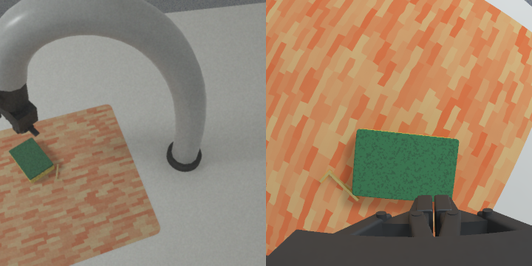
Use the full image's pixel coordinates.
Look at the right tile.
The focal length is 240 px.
(1) Identify whichever of pixel x=384, y=158 and pixel x=510, y=198 lies farther from the camera.
Solution: Pixel x=510, y=198
(2) What is the distance between the camera and pixel x=411, y=108 (cm)?
Solution: Approximately 25.9 centimetres
(3) Judging from the image, how far is pixel x=411, y=108 from the hex key at x=338, y=181 (cm)?
Solution: Approximately 11.4 centimetres
(4) From the camera, how far is the sponge at x=403, y=164 (cm)?
Solution: Approximately 23.5 centimetres
